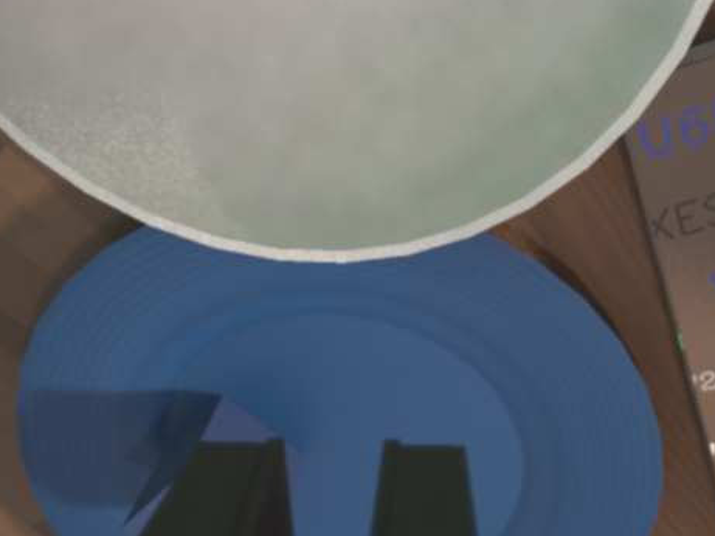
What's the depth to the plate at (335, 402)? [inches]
11.6

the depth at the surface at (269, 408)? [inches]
11.9

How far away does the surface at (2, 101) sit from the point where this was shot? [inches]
7.8

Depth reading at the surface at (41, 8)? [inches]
8.4

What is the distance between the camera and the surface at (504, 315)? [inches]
10.2

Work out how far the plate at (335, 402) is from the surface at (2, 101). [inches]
5.8

